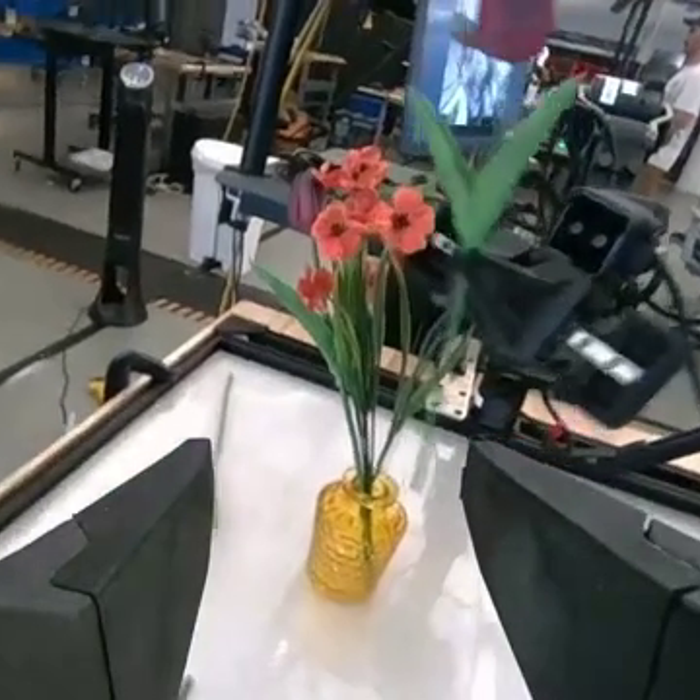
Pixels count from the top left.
### How far forward must the end effector still travel before its fingertips come level with the yellow vase at (360, 535)? Spell it out.
Twelve inches.

